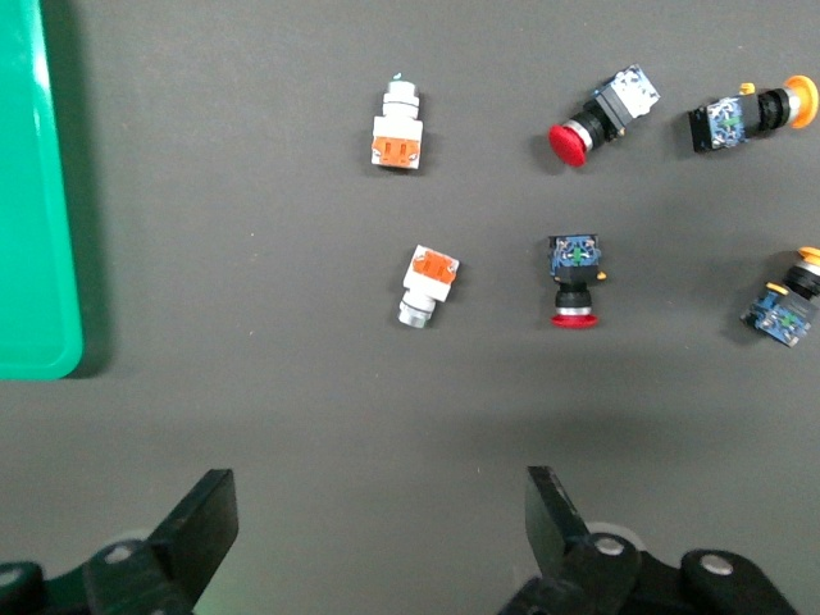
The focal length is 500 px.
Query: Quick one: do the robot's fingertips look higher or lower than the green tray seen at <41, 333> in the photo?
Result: lower
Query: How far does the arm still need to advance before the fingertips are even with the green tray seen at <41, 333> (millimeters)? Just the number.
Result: 276
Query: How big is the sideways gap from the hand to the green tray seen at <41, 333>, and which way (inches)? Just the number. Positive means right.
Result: -12.7
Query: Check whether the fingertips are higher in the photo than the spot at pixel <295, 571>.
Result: yes
